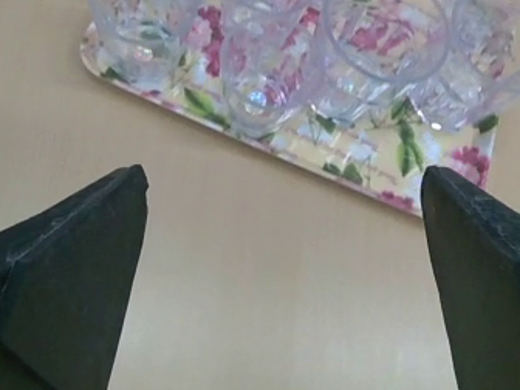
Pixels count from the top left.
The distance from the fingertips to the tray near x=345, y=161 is 28 centimetres.
